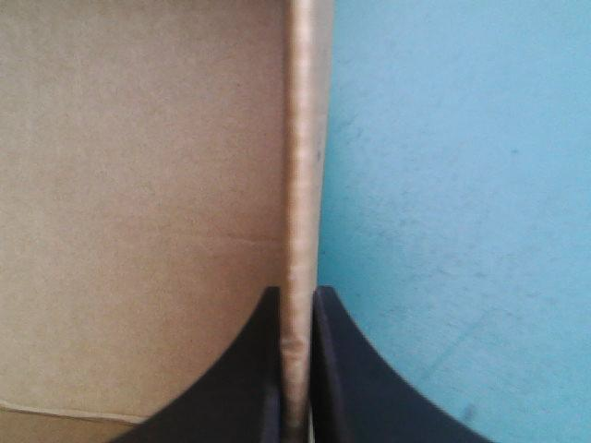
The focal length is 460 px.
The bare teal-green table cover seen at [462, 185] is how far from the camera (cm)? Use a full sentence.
The bare teal-green table cover seen at [462, 185] sits 25.4 cm from the camera.
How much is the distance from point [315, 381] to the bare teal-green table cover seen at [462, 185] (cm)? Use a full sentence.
Point [315, 381] and the bare teal-green table cover seen at [462, 185] sit about 18.7 cm from each other.
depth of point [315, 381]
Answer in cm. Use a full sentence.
The estimated depth of point [315, 381] from the camera is 9.7 cm.
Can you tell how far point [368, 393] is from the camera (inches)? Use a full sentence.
Seen from the camera, point [368, 393] lies at a depth of 2.9 in.
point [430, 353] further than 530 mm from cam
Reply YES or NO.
NO
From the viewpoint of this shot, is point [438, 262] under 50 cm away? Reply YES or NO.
YES
